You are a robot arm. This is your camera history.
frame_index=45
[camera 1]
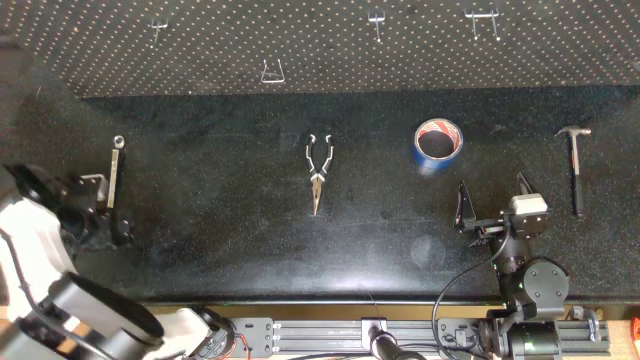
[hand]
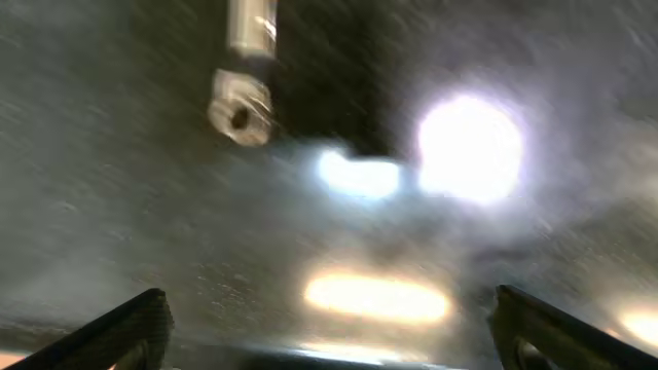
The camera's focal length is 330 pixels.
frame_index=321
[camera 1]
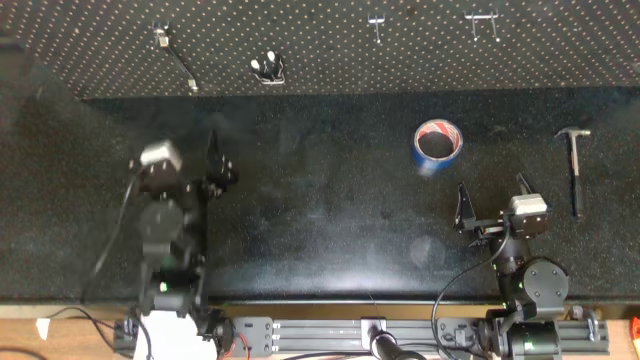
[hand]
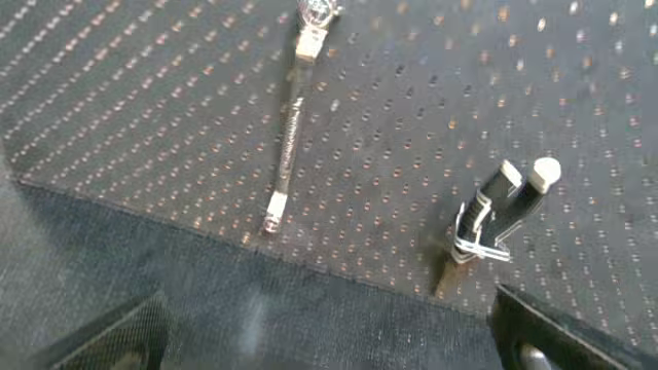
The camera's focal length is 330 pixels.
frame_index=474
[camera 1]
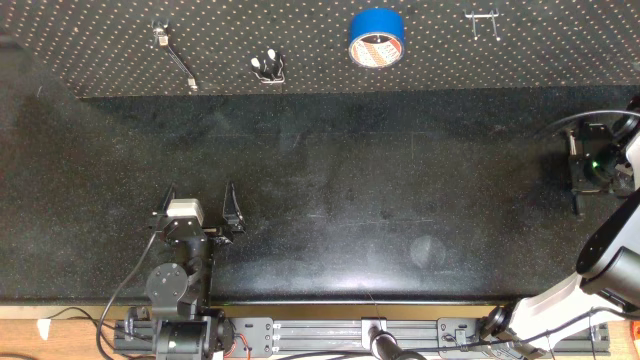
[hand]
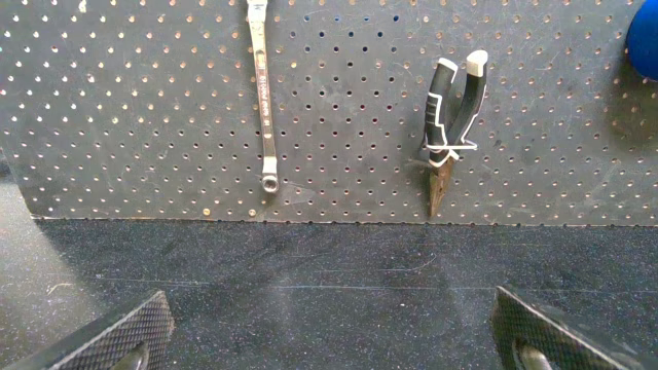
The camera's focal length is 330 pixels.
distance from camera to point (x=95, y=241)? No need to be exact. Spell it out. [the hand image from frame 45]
Eighteen centimetres
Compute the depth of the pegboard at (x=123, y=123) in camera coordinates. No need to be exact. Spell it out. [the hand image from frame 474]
Thirty-four centimetres
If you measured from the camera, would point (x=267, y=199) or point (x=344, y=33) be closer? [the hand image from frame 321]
Point (x=344, y=33)
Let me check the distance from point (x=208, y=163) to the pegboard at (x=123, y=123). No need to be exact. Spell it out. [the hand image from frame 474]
Nine centimetres
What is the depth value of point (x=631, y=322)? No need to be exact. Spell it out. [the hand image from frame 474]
Twenty-six centimetres
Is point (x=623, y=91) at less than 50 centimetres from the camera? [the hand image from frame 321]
Yes
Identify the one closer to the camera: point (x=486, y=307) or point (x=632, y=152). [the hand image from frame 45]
Point (x=632, y=152)
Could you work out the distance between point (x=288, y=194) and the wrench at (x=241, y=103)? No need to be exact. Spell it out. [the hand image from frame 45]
Five centimetres
